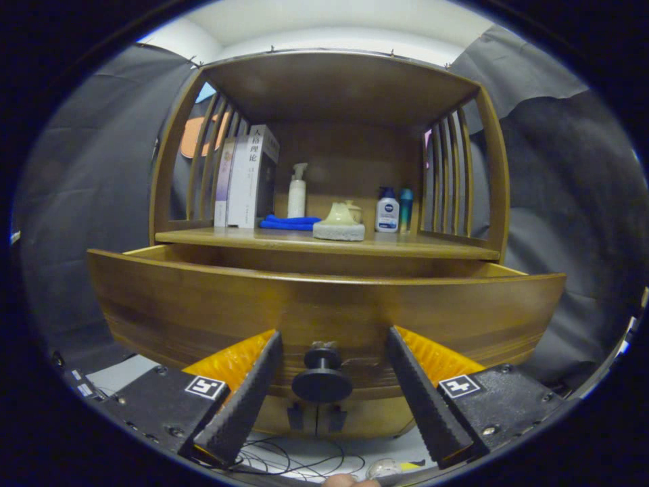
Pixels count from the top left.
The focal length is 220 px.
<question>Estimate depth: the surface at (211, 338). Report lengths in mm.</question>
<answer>about 145 millimeters</answer>
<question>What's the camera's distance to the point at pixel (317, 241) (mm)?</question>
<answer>about 272 millimeters</answer>
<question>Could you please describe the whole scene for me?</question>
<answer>A wooden cabinet with slatted sides stands in front of dark fabric, with its drawer pulled open. Its shelf holds books, a blue cloth, some bottles and a pale object with a grey base. A gripper with dark and orange fingers reaches in from the bottom of the view.</answer>
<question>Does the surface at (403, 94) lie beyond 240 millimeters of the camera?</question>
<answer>yep</answer>
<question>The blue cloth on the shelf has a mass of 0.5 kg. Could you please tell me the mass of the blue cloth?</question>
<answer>0.5 kg</answer>
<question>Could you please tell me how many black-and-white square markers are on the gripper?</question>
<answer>There are two black-and-white square markers on the gripper.</answer>
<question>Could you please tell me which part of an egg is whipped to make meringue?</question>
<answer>The egg white</answer>
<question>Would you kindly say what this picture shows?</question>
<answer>The picture shows a gripper in front of a wooden cabinet with an open drawer and various items on its shelf.</answer>
